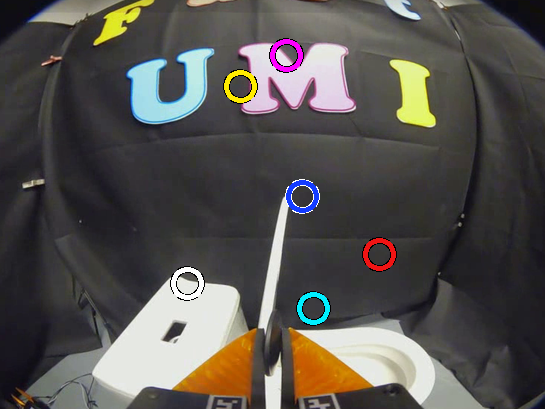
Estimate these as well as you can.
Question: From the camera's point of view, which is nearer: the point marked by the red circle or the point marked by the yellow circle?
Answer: The point marked by the yellow circle

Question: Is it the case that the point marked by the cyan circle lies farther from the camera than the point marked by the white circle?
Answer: Yes

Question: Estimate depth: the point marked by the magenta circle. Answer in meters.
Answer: 0.696 m

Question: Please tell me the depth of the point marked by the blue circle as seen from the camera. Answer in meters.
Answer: 0.876 m

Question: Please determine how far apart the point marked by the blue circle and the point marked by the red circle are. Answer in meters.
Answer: 0.464 m

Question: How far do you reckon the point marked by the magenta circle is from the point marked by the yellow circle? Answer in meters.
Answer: 0.215 m

